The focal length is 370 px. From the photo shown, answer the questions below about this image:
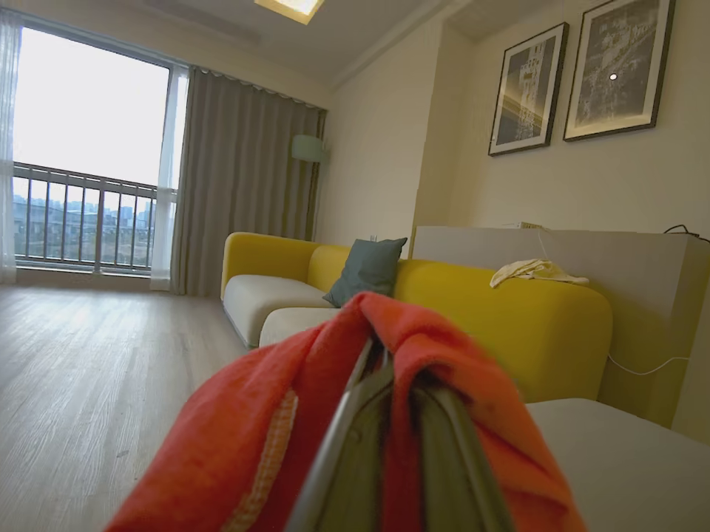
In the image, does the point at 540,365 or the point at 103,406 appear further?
the point at 103,406

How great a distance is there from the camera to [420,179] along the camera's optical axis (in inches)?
90.28

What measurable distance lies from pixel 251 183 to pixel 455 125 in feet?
6.794

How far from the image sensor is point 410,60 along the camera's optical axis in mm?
2538

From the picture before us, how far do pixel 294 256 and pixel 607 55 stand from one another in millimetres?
2321

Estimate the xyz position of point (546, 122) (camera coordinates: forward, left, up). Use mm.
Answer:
(1765, -972, 733)

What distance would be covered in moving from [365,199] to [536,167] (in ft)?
4.570

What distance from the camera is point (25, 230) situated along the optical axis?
3.077 m

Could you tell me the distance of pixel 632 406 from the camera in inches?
40.55

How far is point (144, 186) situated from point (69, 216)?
59.0cm

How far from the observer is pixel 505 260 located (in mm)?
1540

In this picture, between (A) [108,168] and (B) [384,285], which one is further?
(A) [108,168]

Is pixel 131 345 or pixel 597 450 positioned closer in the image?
pixel 597 450

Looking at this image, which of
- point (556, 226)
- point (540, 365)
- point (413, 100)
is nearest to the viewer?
point (540, 365)

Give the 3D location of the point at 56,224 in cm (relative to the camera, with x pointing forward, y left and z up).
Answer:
(315.7, 235.4, 32.6)

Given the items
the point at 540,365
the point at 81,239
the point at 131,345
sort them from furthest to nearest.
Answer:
1. the point at 81,239
2. the point at 131,345
3. the point at 540,365

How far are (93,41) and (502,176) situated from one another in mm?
3312

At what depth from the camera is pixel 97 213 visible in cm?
326.5

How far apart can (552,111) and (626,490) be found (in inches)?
69.48

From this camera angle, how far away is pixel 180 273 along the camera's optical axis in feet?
11.288

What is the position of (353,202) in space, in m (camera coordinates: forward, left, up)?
(3.100, 0.001, 0.531)

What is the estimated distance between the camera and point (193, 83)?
332.2 cm

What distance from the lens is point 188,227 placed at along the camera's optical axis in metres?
3.431
